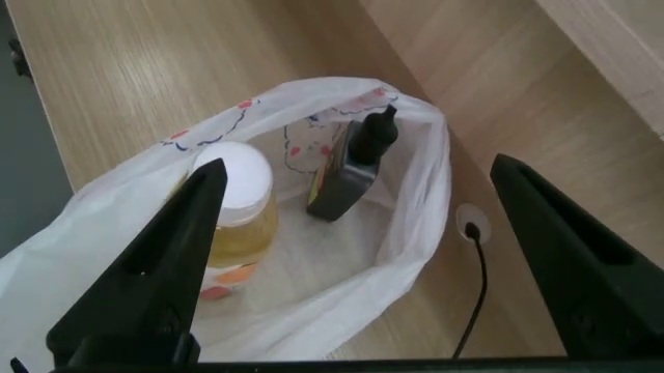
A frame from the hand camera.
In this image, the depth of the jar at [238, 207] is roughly 0.185 m.
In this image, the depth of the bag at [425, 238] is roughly 0.306 m.
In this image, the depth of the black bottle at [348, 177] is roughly 0.296 m.
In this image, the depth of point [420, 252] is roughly 0.301 m.
